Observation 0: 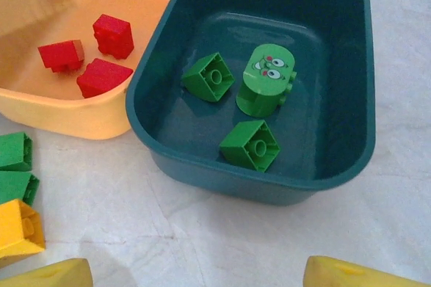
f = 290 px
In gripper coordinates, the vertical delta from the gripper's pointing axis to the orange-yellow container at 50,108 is 1.8 centimeters up.
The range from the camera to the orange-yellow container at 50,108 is 20.4 centimeters.
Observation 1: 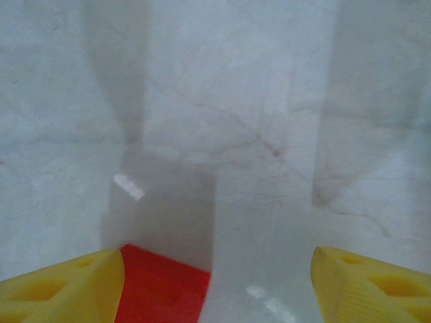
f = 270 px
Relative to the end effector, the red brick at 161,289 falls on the left.
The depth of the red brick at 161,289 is 10.3 centimeters.
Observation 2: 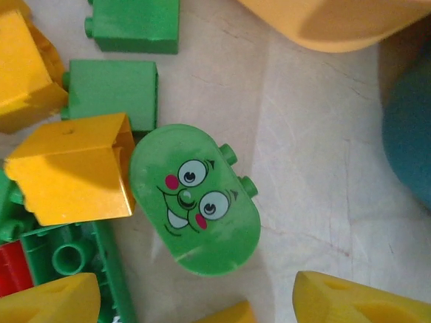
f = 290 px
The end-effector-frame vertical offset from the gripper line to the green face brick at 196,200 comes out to 1.5 centimeters up.
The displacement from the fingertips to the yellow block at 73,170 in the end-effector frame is 4.3 centimeters left, 3.0 centimeters up and 2.5 centimeters forward.
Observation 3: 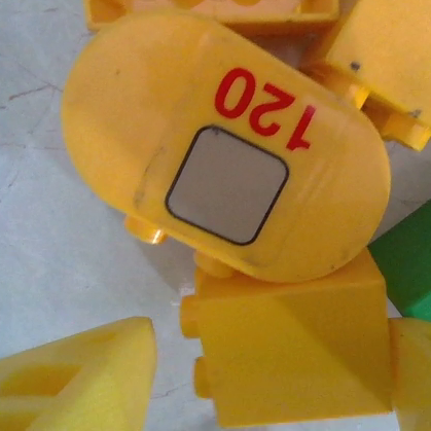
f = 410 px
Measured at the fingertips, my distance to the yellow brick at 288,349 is 1.3 centimeters.
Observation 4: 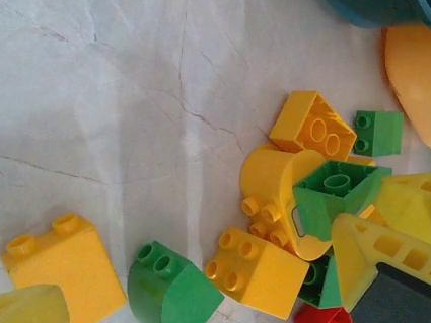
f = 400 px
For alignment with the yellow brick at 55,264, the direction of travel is left.
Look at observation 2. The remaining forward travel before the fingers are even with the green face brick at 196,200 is 2.9 centimeters.
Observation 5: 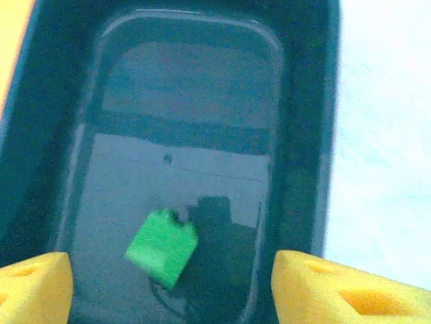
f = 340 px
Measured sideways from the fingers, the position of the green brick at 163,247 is 0.3 centimeters left.
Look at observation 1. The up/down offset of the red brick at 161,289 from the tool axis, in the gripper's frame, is 1.8 centimeters down.
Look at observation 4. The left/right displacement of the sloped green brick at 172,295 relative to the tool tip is 3.6 centimeters left.
